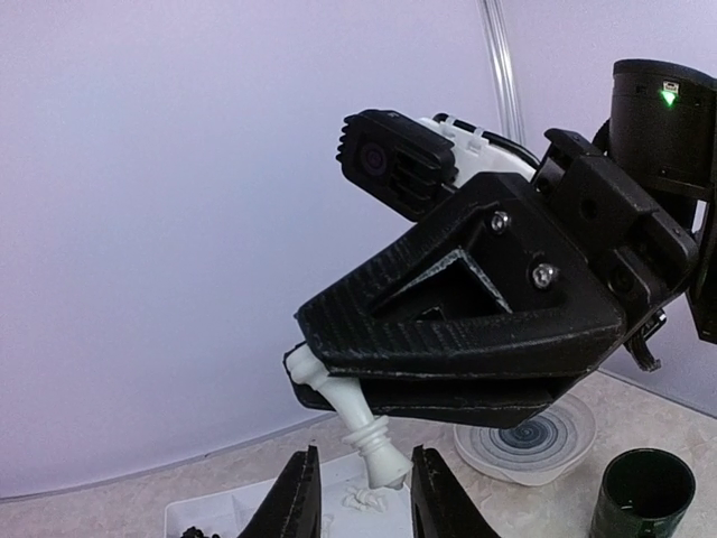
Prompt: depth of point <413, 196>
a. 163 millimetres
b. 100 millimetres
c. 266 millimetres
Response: a

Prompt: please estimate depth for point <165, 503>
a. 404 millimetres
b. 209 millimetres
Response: a

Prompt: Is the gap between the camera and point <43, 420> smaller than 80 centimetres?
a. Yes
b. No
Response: a

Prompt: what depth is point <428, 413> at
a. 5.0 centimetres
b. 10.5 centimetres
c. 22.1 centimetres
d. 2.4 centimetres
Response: b

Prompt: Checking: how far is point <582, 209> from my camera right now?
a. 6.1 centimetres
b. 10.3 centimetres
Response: b

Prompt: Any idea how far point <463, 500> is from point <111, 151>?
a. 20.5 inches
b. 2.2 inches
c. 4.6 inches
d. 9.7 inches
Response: a

